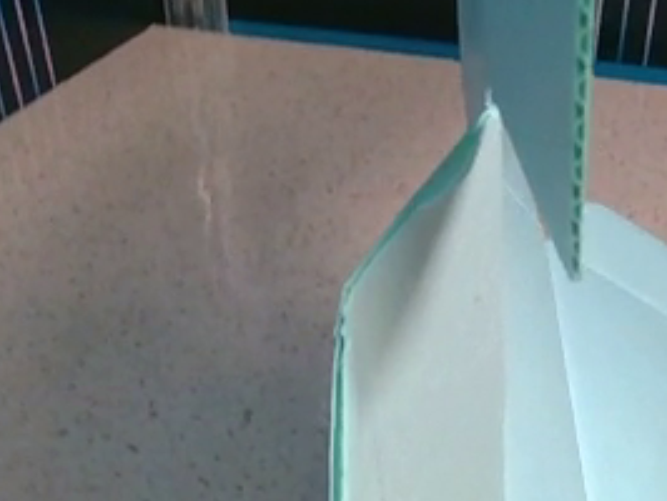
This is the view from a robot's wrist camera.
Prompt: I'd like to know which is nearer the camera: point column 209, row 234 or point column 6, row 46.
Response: point column 209, row 234

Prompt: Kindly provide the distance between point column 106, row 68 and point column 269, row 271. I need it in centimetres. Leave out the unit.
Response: 30.8

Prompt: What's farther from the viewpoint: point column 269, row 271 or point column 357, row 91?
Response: point column 357, row 91

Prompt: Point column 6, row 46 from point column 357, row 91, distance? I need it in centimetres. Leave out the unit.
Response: 23.4

